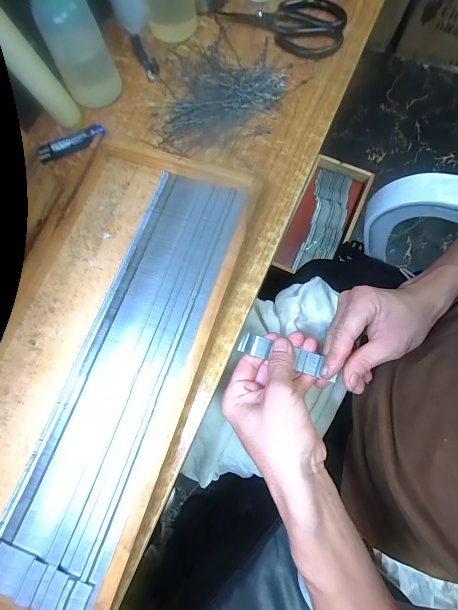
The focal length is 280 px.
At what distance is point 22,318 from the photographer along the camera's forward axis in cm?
28.0

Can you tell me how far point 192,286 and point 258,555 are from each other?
23.68 inches

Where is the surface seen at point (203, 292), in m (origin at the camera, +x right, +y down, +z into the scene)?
(-0.026, -0.013, 0.281)

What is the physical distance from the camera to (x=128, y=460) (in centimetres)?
25.0

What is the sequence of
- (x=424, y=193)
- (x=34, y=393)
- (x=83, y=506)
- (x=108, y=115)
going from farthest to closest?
(x=424, y=193), (x=108, y=115), (x=34, y=393), (x=83, y=506)

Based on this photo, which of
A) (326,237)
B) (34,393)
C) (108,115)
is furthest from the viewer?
(326,237)

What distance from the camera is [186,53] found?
37.9cm

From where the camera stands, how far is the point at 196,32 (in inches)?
15.37

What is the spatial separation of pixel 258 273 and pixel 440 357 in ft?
0.68

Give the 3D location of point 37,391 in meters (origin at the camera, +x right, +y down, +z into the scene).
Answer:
(-0.181, 0.082, 0.264)

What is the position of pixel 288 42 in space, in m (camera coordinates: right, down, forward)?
(0.082, -0.362, 0.384)

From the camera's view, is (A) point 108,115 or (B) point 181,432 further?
(A) point 108,115

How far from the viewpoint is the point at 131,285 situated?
29.1 cm

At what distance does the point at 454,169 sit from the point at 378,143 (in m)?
0.33

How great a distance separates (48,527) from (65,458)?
53mm

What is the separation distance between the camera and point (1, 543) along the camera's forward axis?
230 millimetres

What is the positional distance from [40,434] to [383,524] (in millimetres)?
390

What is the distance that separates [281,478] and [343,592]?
0.264 feet

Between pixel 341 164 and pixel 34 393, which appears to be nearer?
pixel 34 393

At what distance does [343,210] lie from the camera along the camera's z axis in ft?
3.10

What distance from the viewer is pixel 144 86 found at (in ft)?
1.22

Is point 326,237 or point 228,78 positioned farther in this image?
point 326,237

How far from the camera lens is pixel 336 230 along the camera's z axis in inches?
36.09
